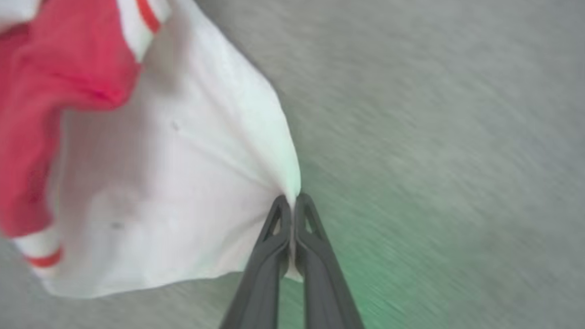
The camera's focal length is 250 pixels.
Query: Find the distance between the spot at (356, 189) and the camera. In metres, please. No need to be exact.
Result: 0.12 metres
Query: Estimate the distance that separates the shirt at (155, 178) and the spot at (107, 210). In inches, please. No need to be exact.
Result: 1 inch
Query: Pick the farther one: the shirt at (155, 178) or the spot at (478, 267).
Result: The spot at (478, 267)
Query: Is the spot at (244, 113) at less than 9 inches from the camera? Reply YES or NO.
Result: YES
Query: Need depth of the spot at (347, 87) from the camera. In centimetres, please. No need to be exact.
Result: 12 centimetres
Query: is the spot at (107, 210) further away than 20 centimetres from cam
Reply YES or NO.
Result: NO
